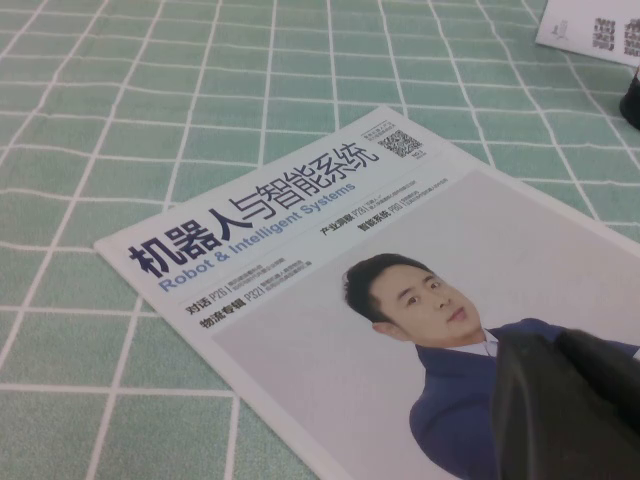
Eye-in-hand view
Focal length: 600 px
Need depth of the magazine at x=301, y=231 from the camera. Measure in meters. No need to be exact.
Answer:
Roughly 0.33 m
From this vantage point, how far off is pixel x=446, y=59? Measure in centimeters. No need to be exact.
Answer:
Roughly 51 cm
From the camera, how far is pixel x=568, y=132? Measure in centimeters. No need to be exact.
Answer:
Roughly 43 cm
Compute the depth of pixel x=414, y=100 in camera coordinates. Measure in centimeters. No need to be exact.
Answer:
Roughly 45 cm
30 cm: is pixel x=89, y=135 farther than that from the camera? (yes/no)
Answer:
Yes
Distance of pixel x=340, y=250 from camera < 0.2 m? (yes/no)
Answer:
No
